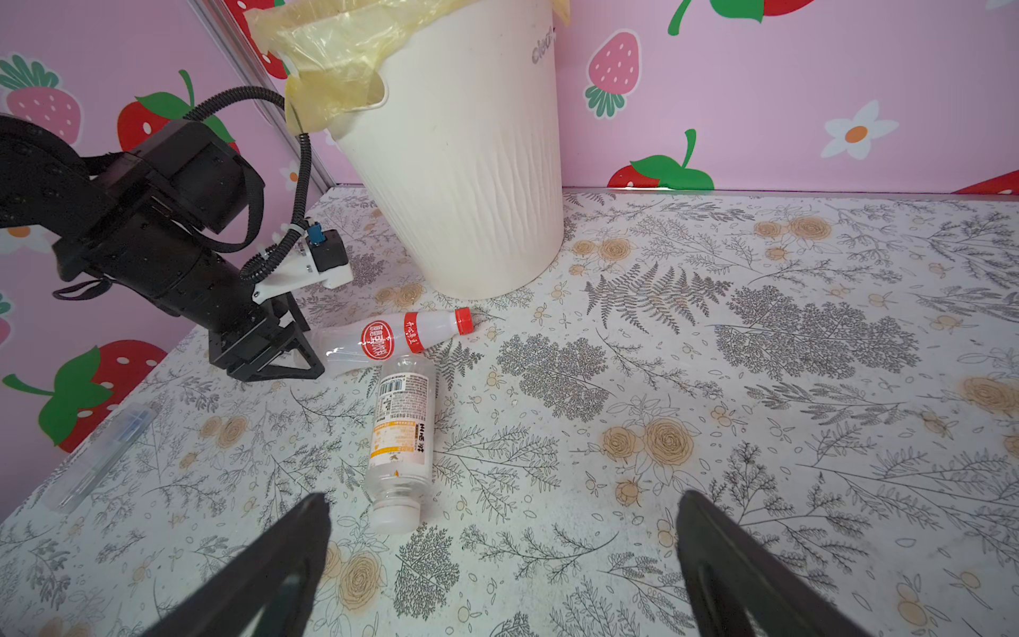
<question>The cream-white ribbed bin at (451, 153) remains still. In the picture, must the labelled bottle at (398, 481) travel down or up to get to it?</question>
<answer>Up</answer>
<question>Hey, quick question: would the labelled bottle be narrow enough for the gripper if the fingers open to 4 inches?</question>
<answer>Yes</answer>
